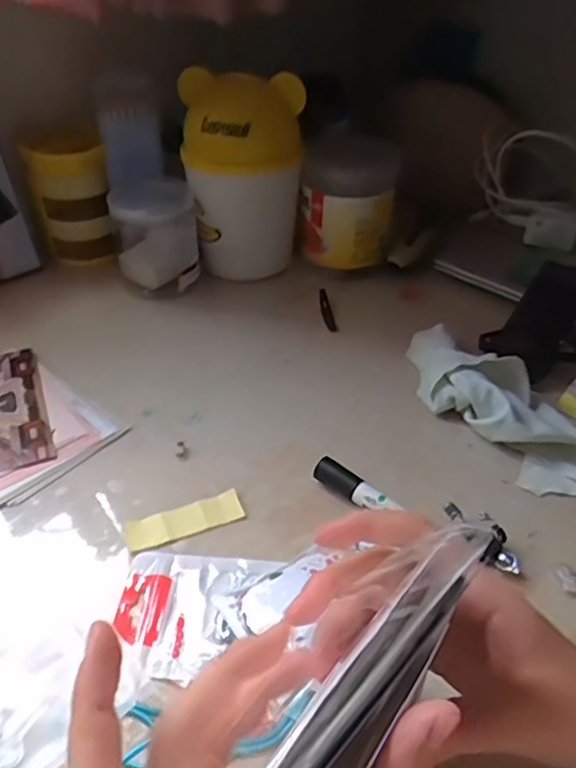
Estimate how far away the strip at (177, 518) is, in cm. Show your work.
Endpoints: (125, 541), (241, 503)
True size ≈ 8.4 cm
Size in pixels = √((241 − 125)² + (541 − 503)²) = 122 px
Focal length ≈ 610 px
Distance from the camera = focal length × true size / size in pixels = 610 × 8.4 / 122 = 42.0 cm
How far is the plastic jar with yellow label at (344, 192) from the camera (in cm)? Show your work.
Endpoints: (347, 131), (347, 270)
True size ≈ 15.1 cm
Size in pixels = 270 − 131 = 139 px
Distance from the camera = focal length × true size / size in pixels = 610 × 15.1 / 139 = 66.3 cm
